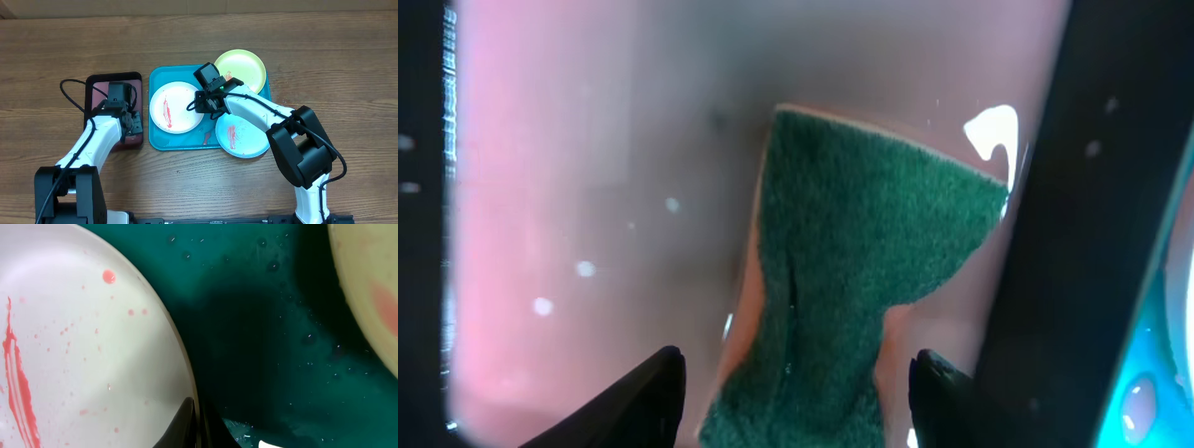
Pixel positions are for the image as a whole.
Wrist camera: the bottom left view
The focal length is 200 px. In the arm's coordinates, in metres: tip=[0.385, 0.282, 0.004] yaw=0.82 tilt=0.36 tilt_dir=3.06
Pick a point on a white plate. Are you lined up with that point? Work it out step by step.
White plate: pixel (87, 336)
Spot straight below the gripper: (199, 404)
Offset right in the image ≈ -0.063 m
Offset up in the image ≈ 0.032 m
Image right, in the arm's axes = (cos(yaw), sin(yaw)) = (cos(0.82), sin(0.82)) = (0.682, 0.731)
Image up, in the arm's axes = (-sin(yaw), cos(yaw)) = (-0.731, 0.682)
Move = offset right * image right + offset up * image up = -0.063 * (0.682, 0.731) + 0.032 * (-0.731, 0.682) = (-0.066, -0.024) m
Goal = tip + move = (0.385, 0.282) + (-0.066, -0.024) = (0.319, 0.258) m
Distance to move = sqrt((-0.066)^2 + (-0.024)^2) = 0.070 m
Lined up (within 0.02 m)? 0.070 >= 0.02, so no
